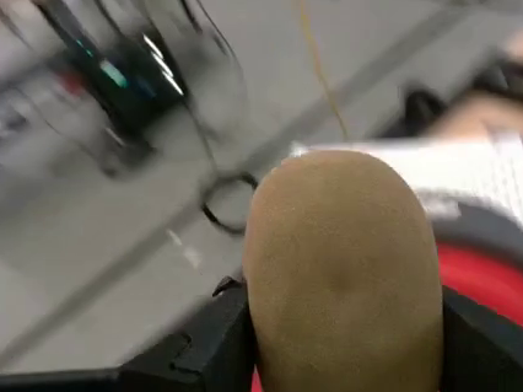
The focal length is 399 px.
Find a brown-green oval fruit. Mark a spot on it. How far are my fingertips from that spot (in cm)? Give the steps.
Where the fingertips would meet: at (341, 294), depth ≈ 11.0 cm
Brown-green oval fruit: at (345, 283), depth ≈ 8.3 cm
Ahead = object depth − fingertip depth = 8.3 − 11.0 = -2.7 cm
Right of the fingertips ≈ -0.1 cm
Down from the fingertips ≈ -0.7 cm
Total distance = √(ahead² + right² + down²) = √((-2.7)² + (-0.1)² + (-0.7)²) = 2.8 cm
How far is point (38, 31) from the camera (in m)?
2.141
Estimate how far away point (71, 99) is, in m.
2.465
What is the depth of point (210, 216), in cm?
177.1
